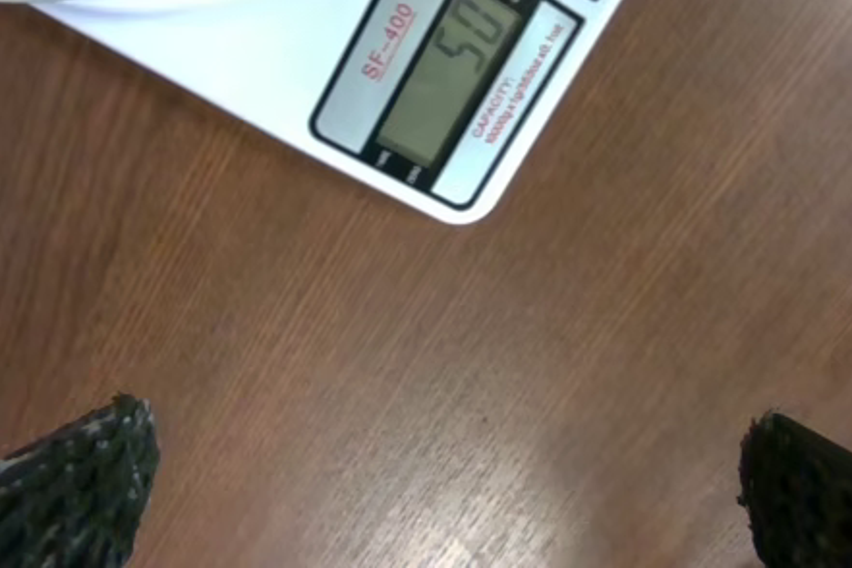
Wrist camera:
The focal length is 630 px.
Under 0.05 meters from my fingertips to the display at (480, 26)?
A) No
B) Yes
A)
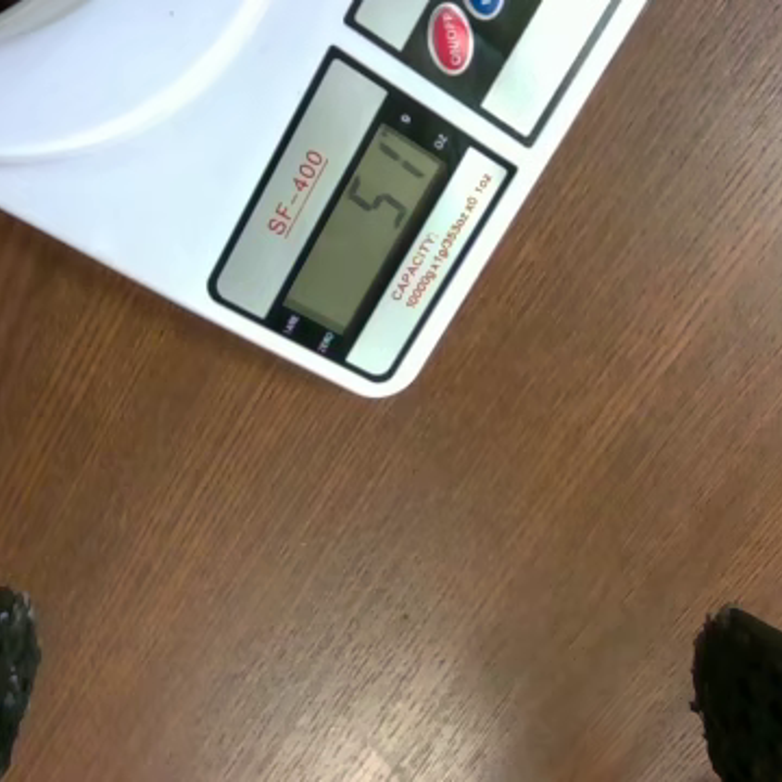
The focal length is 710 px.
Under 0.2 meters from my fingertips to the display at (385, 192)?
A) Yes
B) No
A)
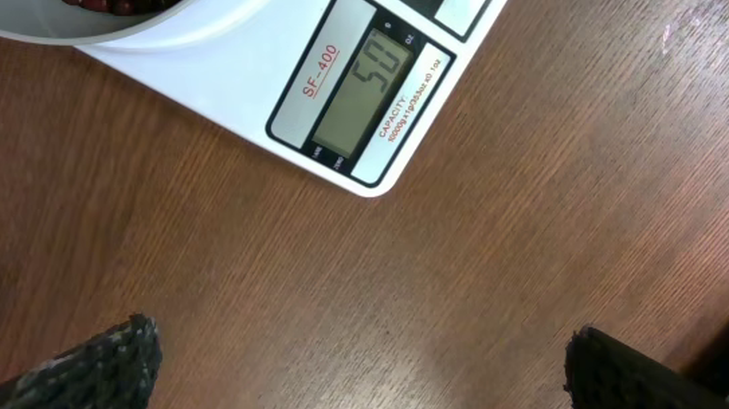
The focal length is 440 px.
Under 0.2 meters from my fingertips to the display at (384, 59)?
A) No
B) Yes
B)
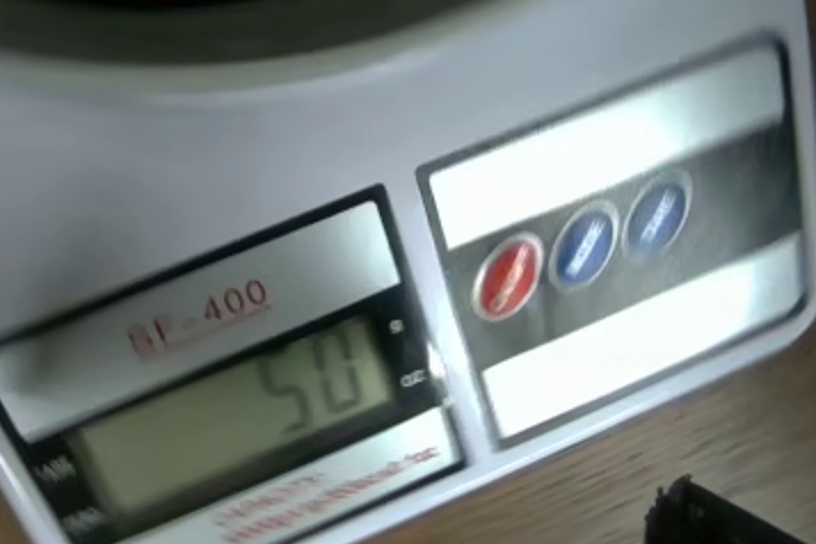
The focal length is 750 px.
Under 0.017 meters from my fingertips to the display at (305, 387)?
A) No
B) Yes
A)
